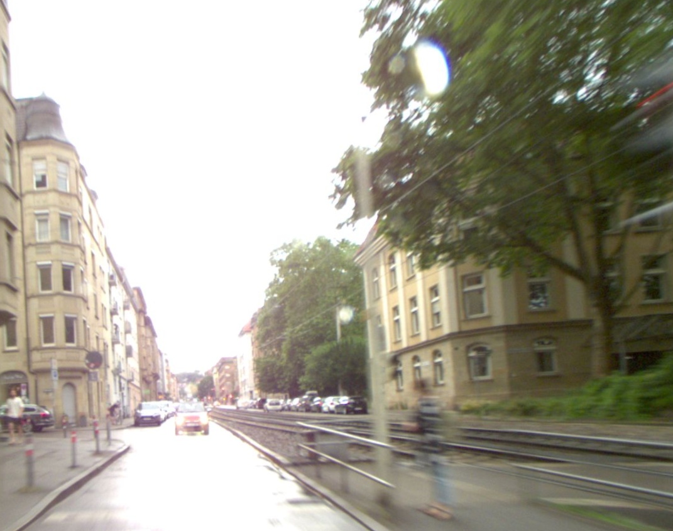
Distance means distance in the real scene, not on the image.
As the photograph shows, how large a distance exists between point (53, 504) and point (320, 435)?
23.9m

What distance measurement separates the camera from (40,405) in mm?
30455

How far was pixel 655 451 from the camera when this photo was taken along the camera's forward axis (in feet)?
53.6

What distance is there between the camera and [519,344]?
3682 centimetres

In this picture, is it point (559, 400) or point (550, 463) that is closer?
point (550, 463)

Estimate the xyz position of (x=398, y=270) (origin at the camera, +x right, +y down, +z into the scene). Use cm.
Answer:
(409, 63, 4767)

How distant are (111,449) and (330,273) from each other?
5741 centimetres

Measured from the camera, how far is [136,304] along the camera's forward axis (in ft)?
245

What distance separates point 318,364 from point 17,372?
3622cm

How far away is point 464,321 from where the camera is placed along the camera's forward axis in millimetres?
38449

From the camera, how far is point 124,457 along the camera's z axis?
1437 cm

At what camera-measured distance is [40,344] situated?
31085 mm

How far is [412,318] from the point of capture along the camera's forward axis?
45014 millimetres

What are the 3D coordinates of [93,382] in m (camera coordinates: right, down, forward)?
(-16.53, 7.55, 36.18)

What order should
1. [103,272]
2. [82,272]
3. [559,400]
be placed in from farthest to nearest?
[103,272] > [559,400] > [82,272]

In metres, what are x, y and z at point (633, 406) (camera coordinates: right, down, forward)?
(10.12, 5.24, 23.34)

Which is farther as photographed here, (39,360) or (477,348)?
(477,348)

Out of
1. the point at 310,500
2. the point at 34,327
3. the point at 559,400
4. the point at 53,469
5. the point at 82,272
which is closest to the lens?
the point at 310,500

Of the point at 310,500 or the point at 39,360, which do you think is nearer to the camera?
the point at 310,500

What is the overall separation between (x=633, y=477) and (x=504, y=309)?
25.4 metres

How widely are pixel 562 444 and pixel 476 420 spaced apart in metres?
13.1

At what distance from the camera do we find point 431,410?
40812mm

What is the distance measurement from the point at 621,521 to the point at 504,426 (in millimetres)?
22144
